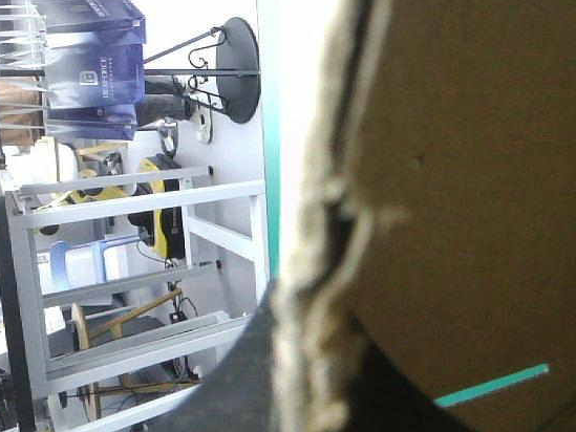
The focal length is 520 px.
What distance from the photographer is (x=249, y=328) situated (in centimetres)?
9.5

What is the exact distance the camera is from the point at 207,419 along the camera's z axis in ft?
0.22

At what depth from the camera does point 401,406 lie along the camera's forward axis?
0.07 m

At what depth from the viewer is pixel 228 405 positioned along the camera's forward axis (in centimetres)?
7.2

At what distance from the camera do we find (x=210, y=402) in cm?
7.3

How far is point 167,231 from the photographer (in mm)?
3398

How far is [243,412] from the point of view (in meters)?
0.07

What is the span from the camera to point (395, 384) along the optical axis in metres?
0.08

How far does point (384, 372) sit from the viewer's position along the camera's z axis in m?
0.08
